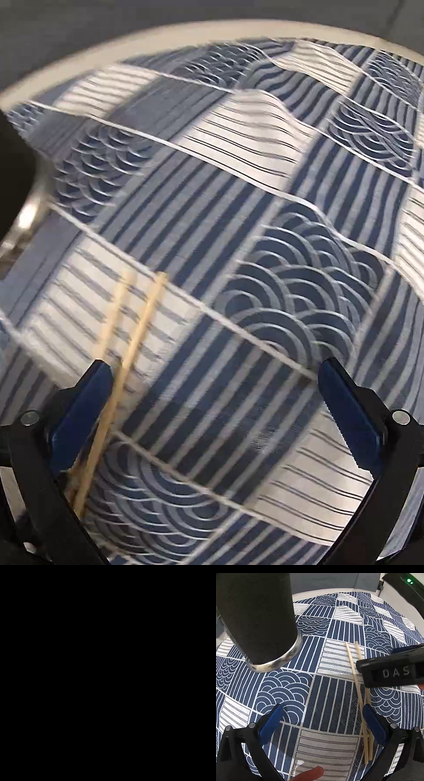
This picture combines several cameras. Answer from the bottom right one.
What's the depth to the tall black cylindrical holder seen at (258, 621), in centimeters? Approximately 7.4 cm.
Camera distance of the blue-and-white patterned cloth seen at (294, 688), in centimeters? Roughly 12.6 cm.
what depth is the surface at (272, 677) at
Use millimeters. About 132 mm.
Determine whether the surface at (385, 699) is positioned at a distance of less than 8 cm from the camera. No
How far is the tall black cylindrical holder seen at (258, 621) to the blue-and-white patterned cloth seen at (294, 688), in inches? My estimate is 3.7 in.
